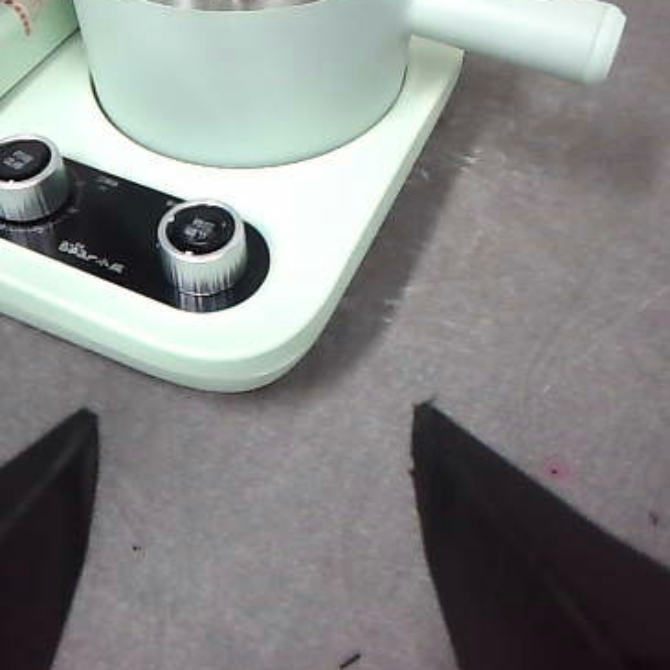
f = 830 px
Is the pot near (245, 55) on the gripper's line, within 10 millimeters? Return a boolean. false
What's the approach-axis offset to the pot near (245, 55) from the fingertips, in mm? approximately 214 millimeters
